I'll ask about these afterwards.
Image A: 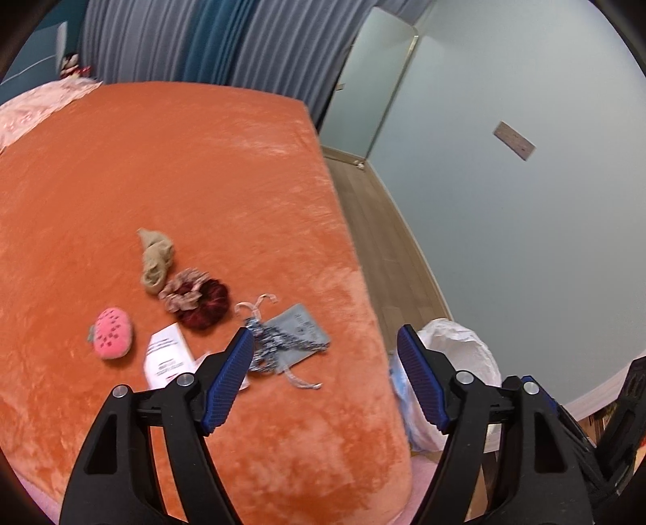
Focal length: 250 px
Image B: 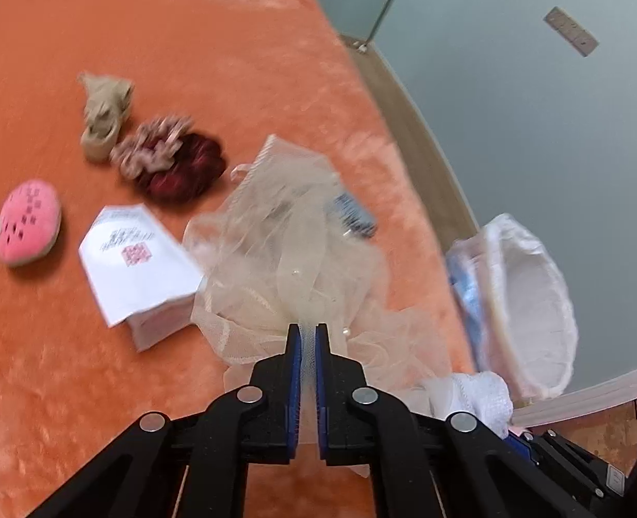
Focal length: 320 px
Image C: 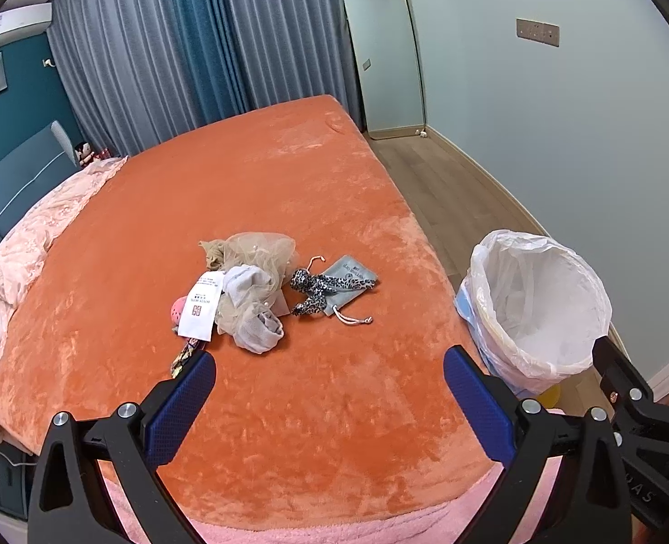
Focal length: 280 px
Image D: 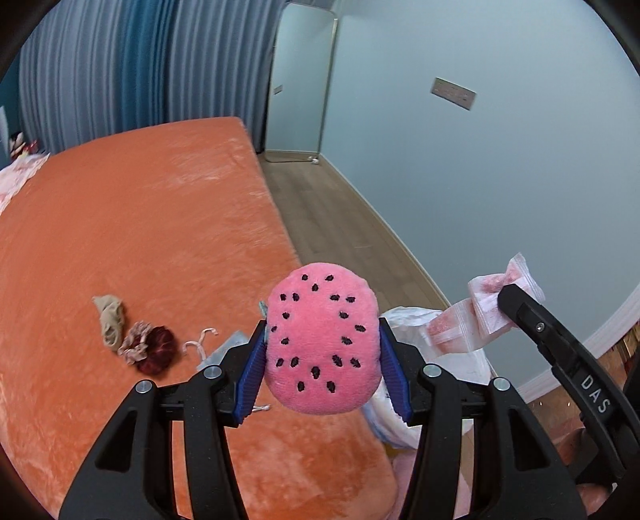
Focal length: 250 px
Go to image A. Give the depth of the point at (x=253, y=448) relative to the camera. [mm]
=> The point at (x=253, y=448) sits about 220 mm away.
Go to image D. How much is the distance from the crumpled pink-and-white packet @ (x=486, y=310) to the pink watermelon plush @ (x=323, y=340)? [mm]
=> That's roughly 120 mm.
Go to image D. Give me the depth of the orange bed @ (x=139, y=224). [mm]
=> It's roughly 486 mm from the lens.
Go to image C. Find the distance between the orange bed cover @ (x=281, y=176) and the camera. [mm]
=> 697 mm, roughly.
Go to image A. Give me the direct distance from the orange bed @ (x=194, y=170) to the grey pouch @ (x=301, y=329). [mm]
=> approx 448 mm
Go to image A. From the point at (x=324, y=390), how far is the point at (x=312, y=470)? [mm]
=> ~112 mm
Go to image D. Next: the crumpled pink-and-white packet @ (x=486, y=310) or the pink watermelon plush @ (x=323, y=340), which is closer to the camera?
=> The pink watermelon plush is closer to the camera.
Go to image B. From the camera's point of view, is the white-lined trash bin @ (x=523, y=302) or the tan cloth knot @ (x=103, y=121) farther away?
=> It would be the white-lined trash bin.
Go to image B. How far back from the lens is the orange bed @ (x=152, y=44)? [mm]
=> About 324 mm from the camera.
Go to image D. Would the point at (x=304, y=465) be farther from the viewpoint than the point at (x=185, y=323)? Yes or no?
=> No
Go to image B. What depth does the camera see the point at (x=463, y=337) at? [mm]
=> Roughly 299 mm from the viewpoint.
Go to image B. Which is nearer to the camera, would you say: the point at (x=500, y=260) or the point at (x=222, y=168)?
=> I'd say the point at (x=222, y=168).
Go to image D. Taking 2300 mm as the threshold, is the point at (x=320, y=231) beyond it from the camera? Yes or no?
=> No
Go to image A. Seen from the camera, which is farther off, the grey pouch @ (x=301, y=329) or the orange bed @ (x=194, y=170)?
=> The orange bed is deeper.
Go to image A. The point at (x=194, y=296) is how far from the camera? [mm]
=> The point at (x=194, y=296) sits about 285 mm away.
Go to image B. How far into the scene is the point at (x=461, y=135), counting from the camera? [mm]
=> Approximately 1214 mm.
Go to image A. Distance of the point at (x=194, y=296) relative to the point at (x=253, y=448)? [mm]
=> Close to 201 mm.
